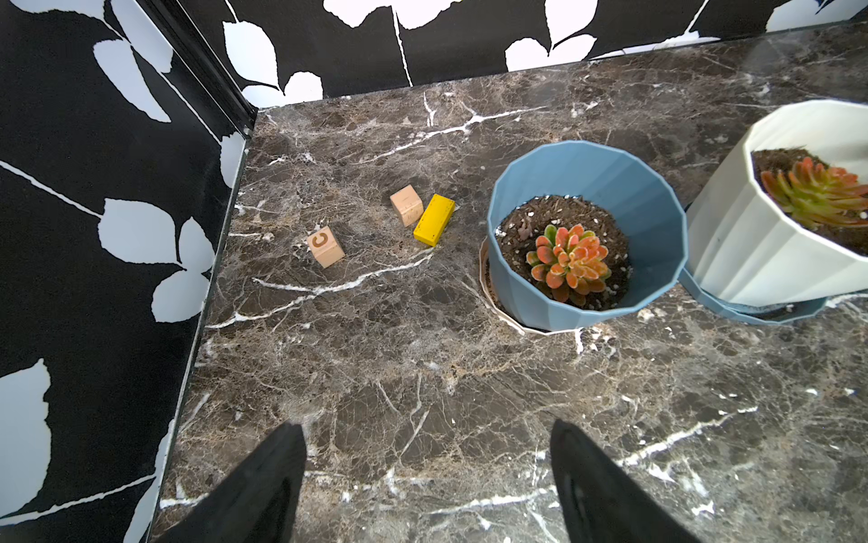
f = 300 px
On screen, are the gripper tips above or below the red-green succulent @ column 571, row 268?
below
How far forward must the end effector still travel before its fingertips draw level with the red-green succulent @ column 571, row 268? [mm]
149
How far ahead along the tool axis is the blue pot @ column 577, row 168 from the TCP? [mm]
211
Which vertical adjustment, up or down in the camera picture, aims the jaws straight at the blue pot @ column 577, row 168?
up
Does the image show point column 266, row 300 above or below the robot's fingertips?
above
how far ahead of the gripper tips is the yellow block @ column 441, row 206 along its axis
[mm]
300
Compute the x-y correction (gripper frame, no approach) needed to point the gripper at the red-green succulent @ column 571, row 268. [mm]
right by 114, down by 23
